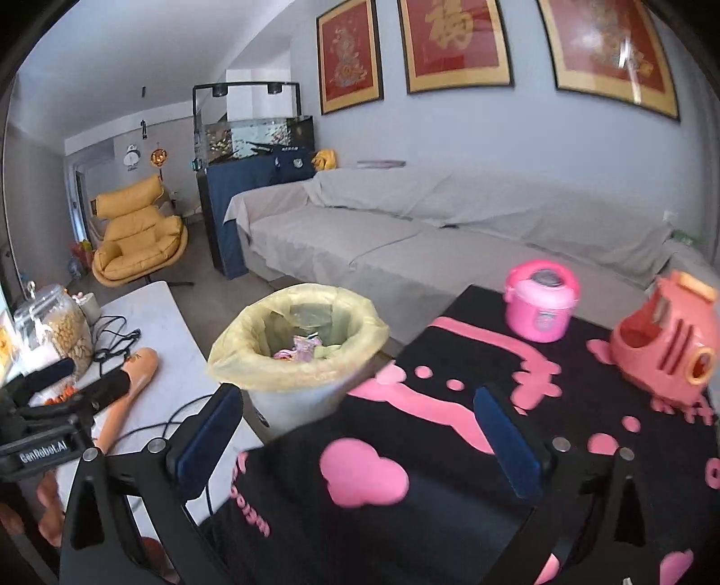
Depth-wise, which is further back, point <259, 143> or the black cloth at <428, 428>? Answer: point <259, 143>
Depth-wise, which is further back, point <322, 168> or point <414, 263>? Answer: point <322, 168>
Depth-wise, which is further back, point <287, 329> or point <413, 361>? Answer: point <287, 329>
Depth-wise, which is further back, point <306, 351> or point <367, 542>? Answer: point <306, 351>
